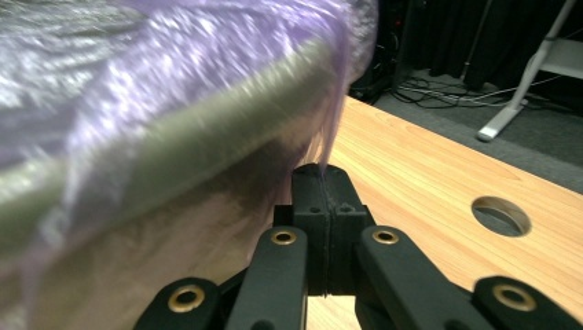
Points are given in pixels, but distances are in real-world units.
[request] So how far is the point at (498, 121) from the point at (418, 211)?
[reply] around 153cm
[request] is the point at (191, 117) further away than 5cm from cam
[reply] yes
[request] Say the depth of the point at (578, 132).
[reply] around 145cm
[request] Camera-to-point at (373, 96) range?
[reply] around 170cm
[request] Using depth, how far is the point at (578, 132) from the point at (422, 94)?
[reply] around 74cm
[request] How far off is the point at (373, 96) from the point at (568, 107)?
[reply] around 101cm
[request] Need depth of the point at (422, 94) from the camera.
[reply] around 177cm
